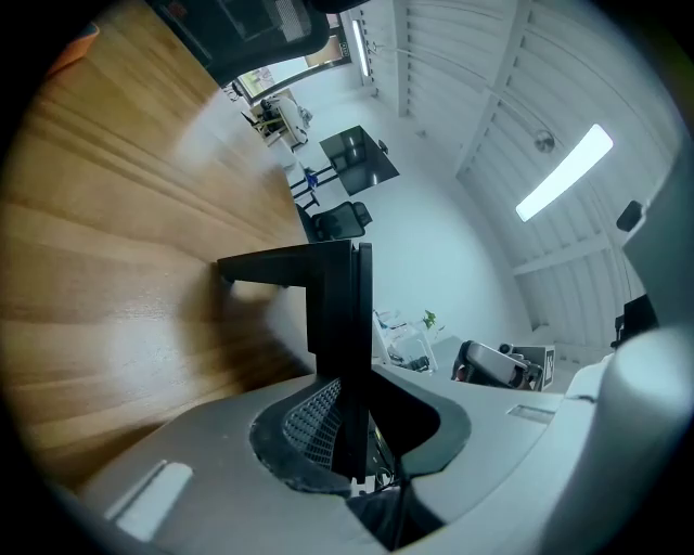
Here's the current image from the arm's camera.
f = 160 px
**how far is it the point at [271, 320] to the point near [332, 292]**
8.4 centimeters.

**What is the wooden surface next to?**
The wooden surface is next to the black and grey gripper.

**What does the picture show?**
A fisheye view from a gripper with black jaws at a wooden surface, in a white room with a screen, a chair and bright ceiling lights.

